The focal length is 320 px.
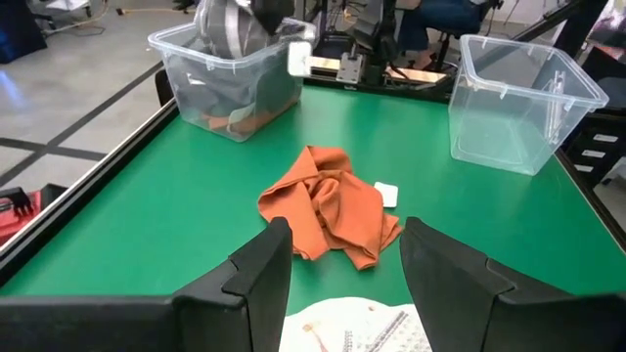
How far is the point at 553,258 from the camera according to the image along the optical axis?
0.409 m

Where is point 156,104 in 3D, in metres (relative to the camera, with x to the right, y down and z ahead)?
(-1.185, -0.559, 2.345)

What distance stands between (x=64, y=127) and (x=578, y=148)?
2617 mm

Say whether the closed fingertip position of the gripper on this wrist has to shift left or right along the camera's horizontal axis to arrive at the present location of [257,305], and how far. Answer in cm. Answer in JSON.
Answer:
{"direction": "left", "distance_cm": 2.2}

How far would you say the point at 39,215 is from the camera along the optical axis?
0.385 metres

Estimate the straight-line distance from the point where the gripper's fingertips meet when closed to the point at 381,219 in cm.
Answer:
31.5

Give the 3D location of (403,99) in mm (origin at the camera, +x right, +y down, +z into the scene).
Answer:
(201, -184, 728)

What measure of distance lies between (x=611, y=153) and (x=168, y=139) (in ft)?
3.151

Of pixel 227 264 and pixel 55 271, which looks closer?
pixel 227 264

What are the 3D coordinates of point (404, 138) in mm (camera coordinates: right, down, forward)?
(168, -78, 603)

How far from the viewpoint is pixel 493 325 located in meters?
0.058

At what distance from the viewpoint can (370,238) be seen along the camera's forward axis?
38.5 cm

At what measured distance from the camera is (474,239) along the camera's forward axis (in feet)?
1.398

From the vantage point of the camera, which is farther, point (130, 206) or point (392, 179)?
point (392, 179)

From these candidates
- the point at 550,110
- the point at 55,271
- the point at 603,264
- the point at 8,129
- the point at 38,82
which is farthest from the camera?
the point at 38,82

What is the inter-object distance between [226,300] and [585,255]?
1.725ft

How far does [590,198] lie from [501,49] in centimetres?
32.2

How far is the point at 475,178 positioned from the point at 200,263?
442 millimetres

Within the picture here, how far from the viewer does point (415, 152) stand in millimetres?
571

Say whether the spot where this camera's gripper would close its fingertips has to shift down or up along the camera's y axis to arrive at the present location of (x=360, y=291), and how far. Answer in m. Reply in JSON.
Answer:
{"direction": "down", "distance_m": 0.107}

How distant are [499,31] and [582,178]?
3.831 m

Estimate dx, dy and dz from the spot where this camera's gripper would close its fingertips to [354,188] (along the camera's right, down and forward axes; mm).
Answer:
(44, -6, 336)

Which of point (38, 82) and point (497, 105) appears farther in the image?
point (38, 82)

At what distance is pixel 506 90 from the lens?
44.6 centimetres

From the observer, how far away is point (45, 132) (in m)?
1.986

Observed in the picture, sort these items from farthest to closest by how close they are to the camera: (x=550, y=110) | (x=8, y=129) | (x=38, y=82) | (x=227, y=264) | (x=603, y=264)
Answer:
(x=38, y=82), (x=8, y=129), (x=550, y=110), (x=603, y=264), (x=227, y=264)

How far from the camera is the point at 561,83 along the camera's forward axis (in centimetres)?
54.1
